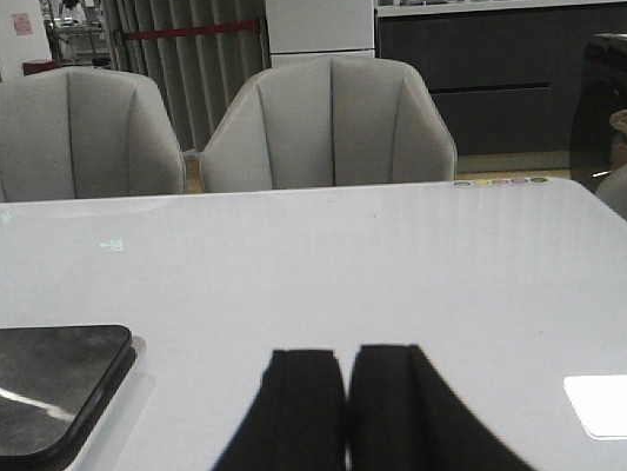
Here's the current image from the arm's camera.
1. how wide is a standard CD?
A standard CD is 120 mm in diameter.
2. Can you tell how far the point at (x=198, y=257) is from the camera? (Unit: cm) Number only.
68.3
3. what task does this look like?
Unclear, no obvious task underway
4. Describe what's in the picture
A mostly clear white table with a flat black item at the left and a white square at the right, grey padded chairs behind it, and dark gripper fingers at the bottom.
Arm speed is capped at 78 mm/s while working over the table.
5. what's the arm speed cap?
78 mm/s
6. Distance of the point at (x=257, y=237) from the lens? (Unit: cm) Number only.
72.9
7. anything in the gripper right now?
No, nothing visible
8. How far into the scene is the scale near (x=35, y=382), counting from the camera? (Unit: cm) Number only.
40.2
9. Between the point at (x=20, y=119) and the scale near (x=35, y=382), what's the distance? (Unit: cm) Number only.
92.2
